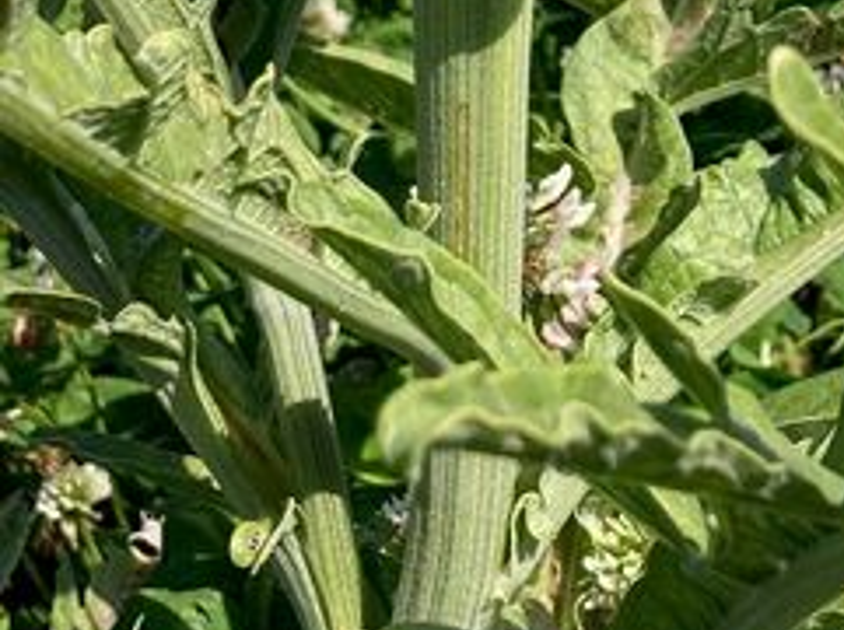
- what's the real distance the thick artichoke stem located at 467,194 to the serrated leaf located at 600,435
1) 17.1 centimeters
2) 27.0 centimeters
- 1
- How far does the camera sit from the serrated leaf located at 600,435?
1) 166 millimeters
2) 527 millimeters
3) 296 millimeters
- 2
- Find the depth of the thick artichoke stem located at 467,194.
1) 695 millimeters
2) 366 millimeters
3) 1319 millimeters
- 1
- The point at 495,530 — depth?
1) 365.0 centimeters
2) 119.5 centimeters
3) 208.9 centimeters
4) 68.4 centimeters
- 4
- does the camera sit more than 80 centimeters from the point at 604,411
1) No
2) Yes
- 1
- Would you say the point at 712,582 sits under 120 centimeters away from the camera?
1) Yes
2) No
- 1
